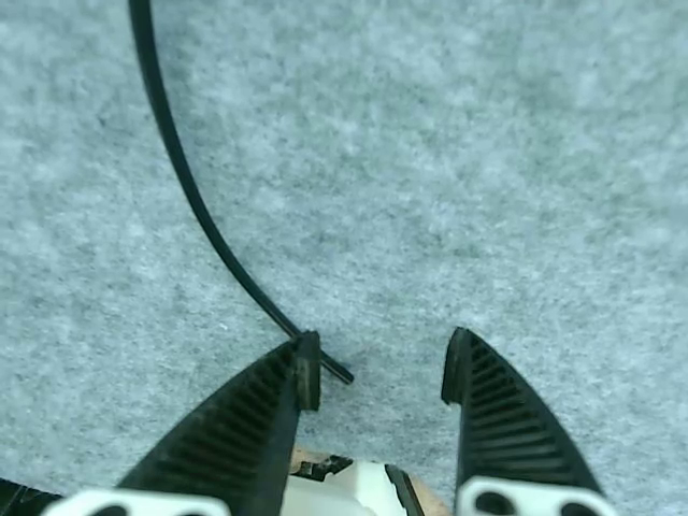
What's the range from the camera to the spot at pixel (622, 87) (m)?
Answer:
0.110 meters
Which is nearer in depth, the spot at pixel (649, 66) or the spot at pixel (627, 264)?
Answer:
the spot at pixel (649, 66)
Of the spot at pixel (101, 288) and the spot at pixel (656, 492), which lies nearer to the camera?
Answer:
the spot at pixel (101, 288)
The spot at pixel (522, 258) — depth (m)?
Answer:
0.132 meters
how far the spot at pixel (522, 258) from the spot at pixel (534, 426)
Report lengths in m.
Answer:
0.051 meters
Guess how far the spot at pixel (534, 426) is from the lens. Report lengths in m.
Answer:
0.094 meters
